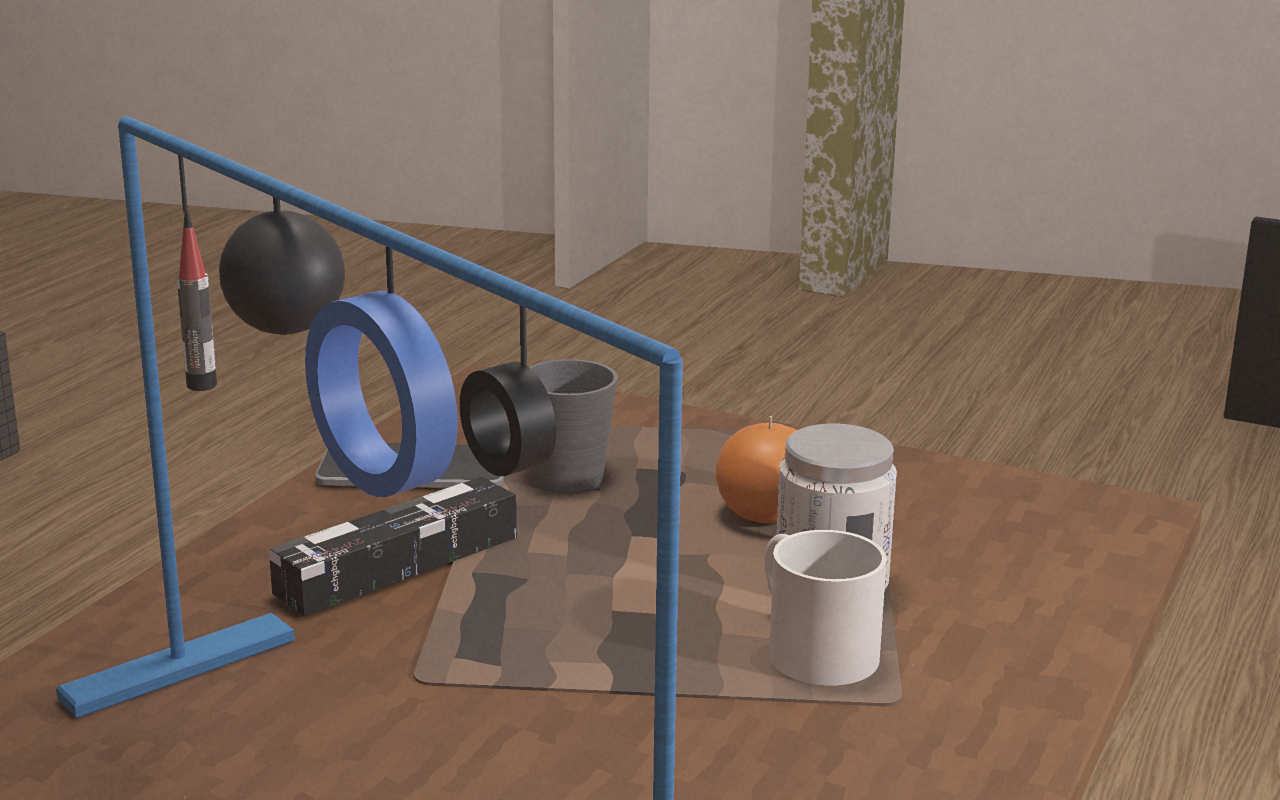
How far off is the ball at column 281, row 271 from whoever took this picture?
A: 1.35 m
B: 0.95 m
B
How far back from the lens is the marker at column 195, row 314?
A: 4.91 m
B: 10.51 m
C: 2.30 m
D: 1.07 m
D
The mug at column 825, row 611: less than 0.67 m from camera?
A: No
B: Yes
A
What's the distance from my viewpoint to the surface at column 407, row 690?
A: 1.22 m
B: 2.14 m
A
Now find how far the ball at column 281, row 271 is from the surface at column 97, row 450.
A: 3.76 m
B: 2.50 m
C: 5.65 m
B
How far back from the lens is the surface at column 242, row 656?
A: 1.25 m
B: 2.16 m
C: 3.73 m
A
How far back from the lens is the surface at column 1046, row 352?
A: 6.56 m
B: 3.83 m
B
